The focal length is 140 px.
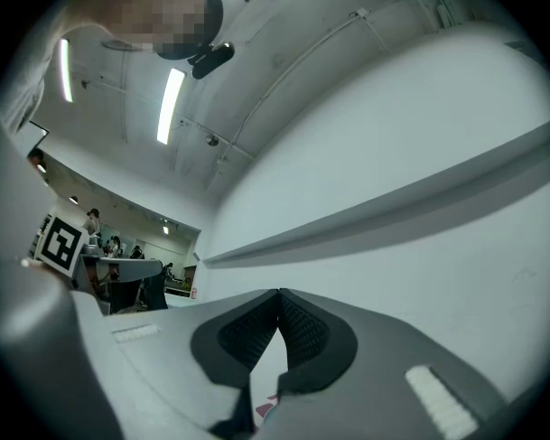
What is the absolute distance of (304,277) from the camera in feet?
2.467

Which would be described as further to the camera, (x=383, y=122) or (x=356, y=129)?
(x=356, y=129)

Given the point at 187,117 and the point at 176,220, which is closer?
the point at 187,117

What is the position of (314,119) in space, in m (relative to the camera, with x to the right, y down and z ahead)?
(0.371, -0.956, 1.095)

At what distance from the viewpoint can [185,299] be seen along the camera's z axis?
5.161ft

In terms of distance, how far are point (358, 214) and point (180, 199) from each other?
3.341 metres

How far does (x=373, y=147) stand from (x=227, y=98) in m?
1.996

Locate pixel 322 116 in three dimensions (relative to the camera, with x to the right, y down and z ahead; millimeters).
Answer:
(422, -935, 1008)

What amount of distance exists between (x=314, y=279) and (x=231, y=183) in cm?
274.6

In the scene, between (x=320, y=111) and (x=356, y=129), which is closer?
(x=356, y=129)

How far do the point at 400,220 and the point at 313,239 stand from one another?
0.480m

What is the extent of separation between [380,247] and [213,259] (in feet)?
7.524

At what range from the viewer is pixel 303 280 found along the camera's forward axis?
0.748m

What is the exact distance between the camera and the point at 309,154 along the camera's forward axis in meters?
0.928

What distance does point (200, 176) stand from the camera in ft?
9.682

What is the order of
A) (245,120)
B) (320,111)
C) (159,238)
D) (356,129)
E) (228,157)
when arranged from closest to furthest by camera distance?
(356,129), (320,111), (245,120), (228,157), (159,238)

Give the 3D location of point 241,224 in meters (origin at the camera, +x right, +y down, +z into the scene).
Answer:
(-0.359, 0.048, 1.438)

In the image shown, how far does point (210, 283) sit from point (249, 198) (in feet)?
5.275

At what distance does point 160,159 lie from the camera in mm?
2519

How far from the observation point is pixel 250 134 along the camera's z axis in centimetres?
183.6

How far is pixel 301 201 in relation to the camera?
79.3 cm

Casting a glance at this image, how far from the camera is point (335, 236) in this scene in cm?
70.3

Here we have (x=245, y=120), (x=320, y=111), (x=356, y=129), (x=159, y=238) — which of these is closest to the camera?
(x=356, y=129)
